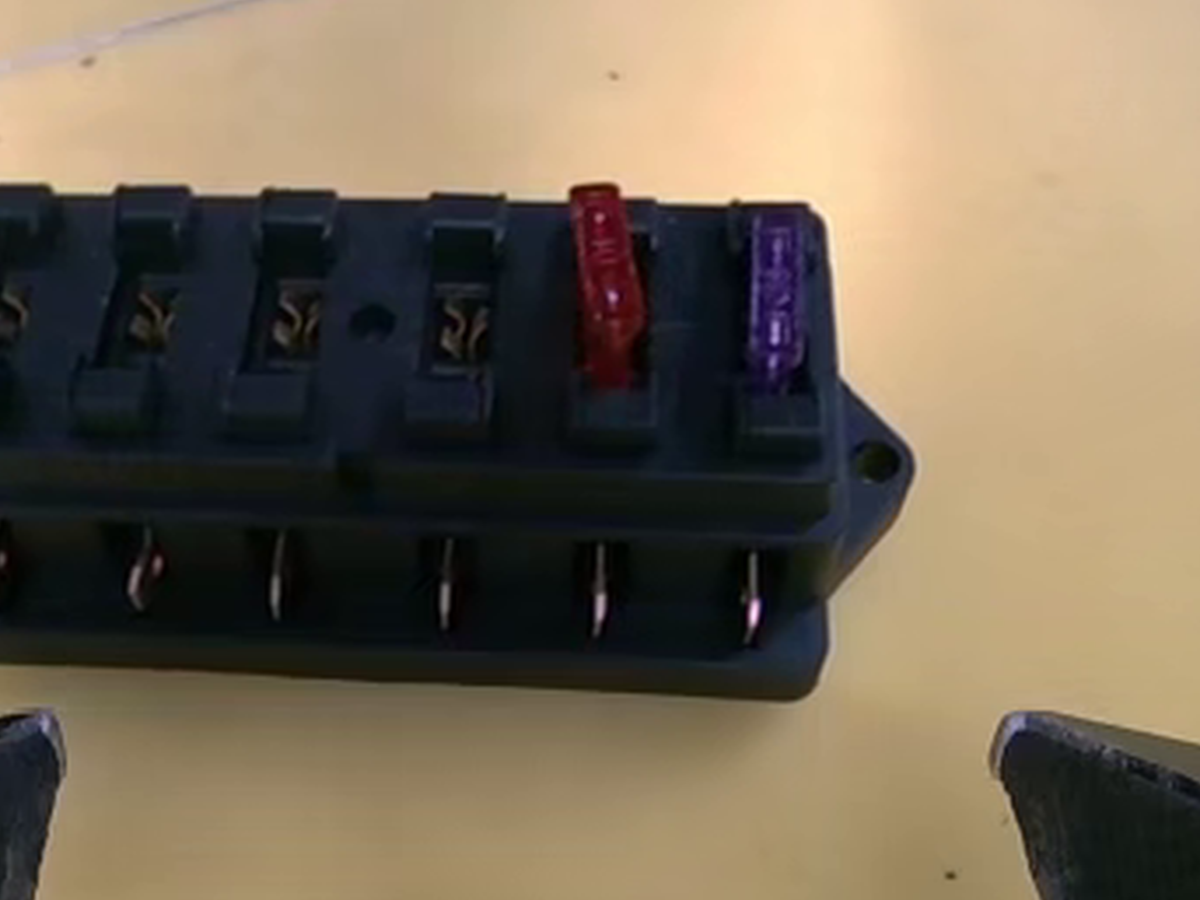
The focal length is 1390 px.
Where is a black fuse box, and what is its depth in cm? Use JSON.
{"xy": [386, 481], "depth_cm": 12.5}
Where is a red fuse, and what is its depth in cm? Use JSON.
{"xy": [606, 288], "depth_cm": 12.5}
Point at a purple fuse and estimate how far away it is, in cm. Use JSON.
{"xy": [771, 302], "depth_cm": 12.4}
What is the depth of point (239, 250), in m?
0.137
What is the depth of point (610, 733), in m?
0.137
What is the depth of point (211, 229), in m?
0.139
